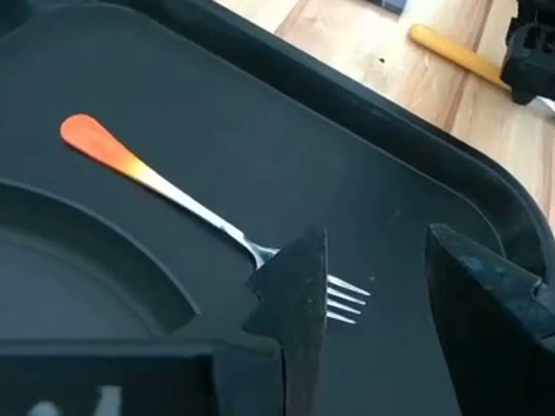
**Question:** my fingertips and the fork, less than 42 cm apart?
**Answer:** yes

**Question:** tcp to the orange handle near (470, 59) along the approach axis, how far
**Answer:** 26.4 cm

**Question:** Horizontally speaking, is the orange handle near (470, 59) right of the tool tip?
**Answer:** yes

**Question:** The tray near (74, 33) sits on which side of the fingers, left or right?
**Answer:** left

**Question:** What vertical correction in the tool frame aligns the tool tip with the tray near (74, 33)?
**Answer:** up 3.1 cm

